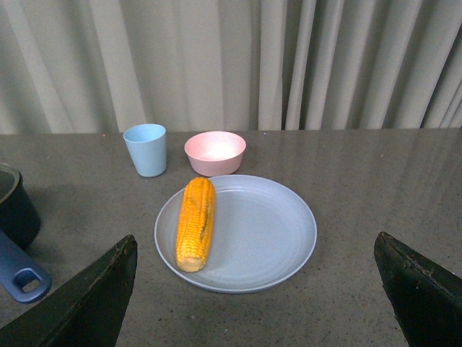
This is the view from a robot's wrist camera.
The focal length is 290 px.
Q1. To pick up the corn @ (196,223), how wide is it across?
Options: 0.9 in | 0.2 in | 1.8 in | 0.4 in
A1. 1.8 in

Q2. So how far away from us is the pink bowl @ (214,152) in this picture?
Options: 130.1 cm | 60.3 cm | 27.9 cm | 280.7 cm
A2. 60.3 cm

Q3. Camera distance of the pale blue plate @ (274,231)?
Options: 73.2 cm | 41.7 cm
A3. 41.7 cm

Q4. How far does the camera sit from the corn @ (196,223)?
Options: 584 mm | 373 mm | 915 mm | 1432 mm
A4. 373 mm

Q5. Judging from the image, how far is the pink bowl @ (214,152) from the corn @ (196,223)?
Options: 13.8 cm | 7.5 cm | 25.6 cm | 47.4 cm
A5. 25.6 cm

